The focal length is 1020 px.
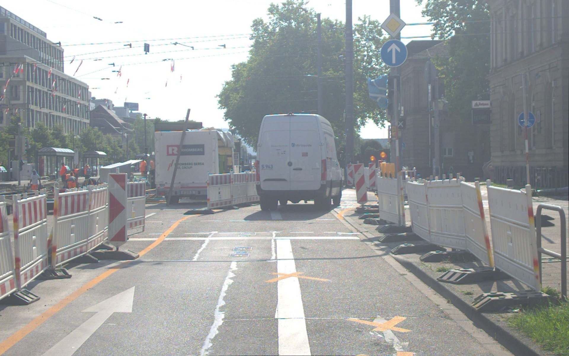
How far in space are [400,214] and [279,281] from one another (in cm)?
936

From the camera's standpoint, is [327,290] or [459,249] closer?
[327,290]

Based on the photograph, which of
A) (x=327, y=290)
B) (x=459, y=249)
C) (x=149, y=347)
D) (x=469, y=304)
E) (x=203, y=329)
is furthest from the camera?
(x=459, y=249)

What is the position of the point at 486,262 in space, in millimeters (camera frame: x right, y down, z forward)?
(2658, 1144, 13229)

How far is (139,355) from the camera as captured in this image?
7672 mm

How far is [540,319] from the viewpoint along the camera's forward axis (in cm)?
822

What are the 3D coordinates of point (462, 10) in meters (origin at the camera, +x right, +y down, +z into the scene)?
(14.13, -12.79, 79.97)

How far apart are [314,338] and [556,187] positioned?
33504mm

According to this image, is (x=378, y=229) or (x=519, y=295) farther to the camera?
(x=378, y=229)

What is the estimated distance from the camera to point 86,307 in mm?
10070

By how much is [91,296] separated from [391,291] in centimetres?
327

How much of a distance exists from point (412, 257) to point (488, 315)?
509cm

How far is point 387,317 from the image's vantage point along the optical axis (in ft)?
31.3

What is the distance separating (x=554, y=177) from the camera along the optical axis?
138 ft

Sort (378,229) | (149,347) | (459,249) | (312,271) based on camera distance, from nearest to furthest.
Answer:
(149,347)
(312,271)
(459,249)
(378,229)

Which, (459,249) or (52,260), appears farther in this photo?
(459,249)

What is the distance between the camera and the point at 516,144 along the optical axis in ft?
166

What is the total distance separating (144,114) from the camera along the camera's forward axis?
50.7ft

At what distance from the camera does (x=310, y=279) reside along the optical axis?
1227 cm

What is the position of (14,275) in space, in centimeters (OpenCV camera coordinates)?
(-269, 100, 1019)

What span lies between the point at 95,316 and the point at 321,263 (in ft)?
17.1

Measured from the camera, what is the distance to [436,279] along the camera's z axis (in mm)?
12087

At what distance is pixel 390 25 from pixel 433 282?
1098 centimetres
